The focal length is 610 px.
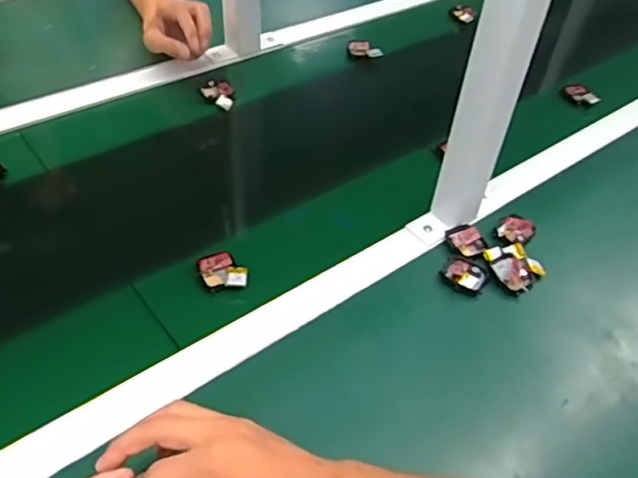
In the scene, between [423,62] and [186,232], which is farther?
[186,232]

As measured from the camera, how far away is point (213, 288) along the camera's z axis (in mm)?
593

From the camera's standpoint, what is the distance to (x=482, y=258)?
622 millimetres

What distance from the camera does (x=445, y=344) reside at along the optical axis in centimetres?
59.1

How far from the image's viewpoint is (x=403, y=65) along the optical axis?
0.886m

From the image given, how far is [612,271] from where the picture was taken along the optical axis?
2.026ft

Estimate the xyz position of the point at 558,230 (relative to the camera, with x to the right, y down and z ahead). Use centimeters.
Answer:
(25.9, -0.9, 64.0)

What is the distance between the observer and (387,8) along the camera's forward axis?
2.547 ft

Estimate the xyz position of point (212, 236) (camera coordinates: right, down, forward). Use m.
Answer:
(-0.233, -0.006, 1.345)

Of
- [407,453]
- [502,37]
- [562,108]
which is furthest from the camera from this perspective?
[562,108]

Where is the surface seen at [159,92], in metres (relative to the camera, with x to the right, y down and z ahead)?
(-0.203, -0.189, 0.790)

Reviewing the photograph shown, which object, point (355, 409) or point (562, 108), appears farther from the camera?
point (562, 108)

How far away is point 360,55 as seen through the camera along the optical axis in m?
0.894

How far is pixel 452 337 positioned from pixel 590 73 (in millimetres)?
1098

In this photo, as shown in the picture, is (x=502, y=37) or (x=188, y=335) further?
(x=188, y=335)

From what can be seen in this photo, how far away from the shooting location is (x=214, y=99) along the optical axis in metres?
0.801

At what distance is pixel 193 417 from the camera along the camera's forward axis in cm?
40.5

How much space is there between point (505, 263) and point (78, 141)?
52.1 centimetres

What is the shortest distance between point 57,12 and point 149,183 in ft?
1.223

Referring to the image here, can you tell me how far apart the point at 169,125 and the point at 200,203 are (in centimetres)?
52.2

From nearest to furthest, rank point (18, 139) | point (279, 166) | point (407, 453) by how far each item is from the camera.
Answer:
1. point (407, 453)
2. point (18, 139)
3. point (279, 166)

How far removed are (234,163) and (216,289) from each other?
1.519 ft

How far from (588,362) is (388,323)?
0.191 m
